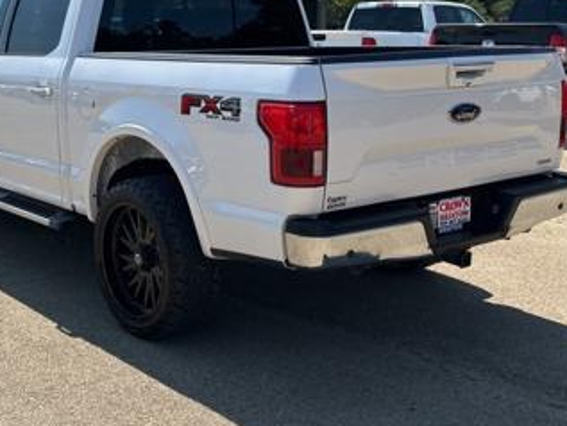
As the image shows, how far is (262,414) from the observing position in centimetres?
380

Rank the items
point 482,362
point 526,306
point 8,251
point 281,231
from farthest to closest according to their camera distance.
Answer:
point 8,251 → point 526,306 → point 482,362 → point 281,231

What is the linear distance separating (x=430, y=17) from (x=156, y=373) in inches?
453

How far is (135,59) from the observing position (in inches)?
177

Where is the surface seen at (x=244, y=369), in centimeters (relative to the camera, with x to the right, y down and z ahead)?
(-19, 74, 426)

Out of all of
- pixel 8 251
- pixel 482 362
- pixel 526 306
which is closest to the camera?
pixel 482 362

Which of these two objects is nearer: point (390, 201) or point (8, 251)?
point (390, 201)

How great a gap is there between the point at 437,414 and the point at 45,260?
3227 millimetres

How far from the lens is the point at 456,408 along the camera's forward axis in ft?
12.7

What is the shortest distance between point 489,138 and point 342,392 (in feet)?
4.72

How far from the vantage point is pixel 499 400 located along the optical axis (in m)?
3.98

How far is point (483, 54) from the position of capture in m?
4.33

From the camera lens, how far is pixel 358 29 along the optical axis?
49.8 ft

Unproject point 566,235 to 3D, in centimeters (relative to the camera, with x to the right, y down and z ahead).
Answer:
(215, 16, 696)

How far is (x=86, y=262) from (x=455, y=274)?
2466 millimetres

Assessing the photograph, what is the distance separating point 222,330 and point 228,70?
1543 millimetres

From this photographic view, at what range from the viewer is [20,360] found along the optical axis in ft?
14.1

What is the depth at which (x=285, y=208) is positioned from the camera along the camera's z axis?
145 inches

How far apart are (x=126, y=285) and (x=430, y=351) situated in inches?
63.0

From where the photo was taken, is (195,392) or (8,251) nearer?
(195,392)

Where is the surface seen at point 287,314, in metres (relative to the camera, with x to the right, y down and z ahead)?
(0.02, 0.56, 5.02)

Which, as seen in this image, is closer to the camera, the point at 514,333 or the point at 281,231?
the point at 281,231

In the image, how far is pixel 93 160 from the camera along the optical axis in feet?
15.6
